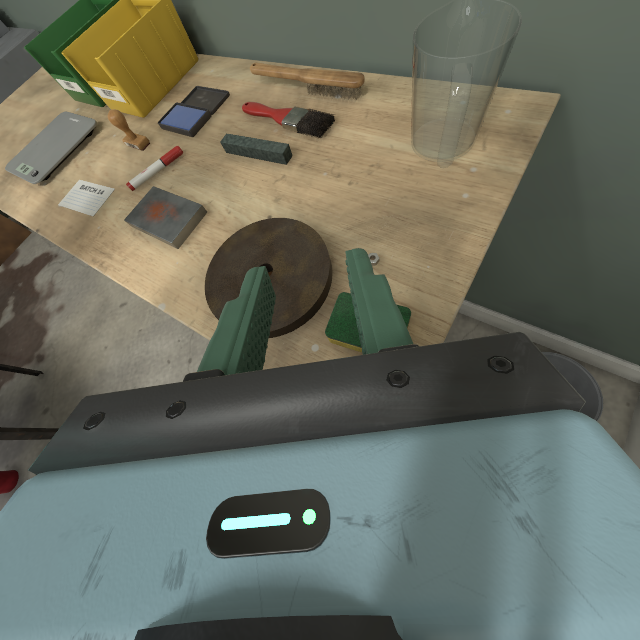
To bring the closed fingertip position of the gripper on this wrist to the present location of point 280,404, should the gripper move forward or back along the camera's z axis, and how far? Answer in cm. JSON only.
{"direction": "back", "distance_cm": 9.0}

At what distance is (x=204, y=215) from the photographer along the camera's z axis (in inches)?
20.56

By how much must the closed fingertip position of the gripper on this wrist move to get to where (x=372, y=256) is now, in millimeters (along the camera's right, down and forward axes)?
(83, -69, 262)

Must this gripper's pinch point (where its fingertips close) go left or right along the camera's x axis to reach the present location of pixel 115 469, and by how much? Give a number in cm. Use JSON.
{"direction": "left", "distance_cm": 3.4}

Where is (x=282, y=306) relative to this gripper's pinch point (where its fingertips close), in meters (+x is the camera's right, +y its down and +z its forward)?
(-0.046, 0.006, 0.241)

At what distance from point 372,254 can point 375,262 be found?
14 millimetres

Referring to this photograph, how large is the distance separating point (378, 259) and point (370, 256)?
0.042 ft

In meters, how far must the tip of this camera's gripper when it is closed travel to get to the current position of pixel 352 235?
0.313

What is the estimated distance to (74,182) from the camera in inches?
25.84

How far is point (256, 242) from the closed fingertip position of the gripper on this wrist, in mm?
322

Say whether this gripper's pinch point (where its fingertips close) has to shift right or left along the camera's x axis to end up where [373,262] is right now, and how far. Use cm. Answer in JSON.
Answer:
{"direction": "right", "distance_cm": 8.3}

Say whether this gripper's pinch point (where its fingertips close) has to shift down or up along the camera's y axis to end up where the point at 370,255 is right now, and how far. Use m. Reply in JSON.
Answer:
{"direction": "up", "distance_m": 0.069}

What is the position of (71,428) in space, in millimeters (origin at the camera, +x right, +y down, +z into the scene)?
(-58, 25, 66)

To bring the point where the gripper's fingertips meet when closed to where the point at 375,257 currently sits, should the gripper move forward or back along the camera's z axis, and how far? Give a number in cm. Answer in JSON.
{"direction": "forward", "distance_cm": 25.9}

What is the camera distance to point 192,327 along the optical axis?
1.441 feet

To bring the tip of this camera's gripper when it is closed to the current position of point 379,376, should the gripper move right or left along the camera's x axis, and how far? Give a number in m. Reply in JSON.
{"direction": "right", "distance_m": 0.019}

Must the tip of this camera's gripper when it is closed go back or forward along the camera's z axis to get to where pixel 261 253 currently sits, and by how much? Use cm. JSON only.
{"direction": "forward", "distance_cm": 28.3}

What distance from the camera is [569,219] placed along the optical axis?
0.647 m

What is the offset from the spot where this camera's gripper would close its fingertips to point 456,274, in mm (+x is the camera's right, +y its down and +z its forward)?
(190, -37, 230)
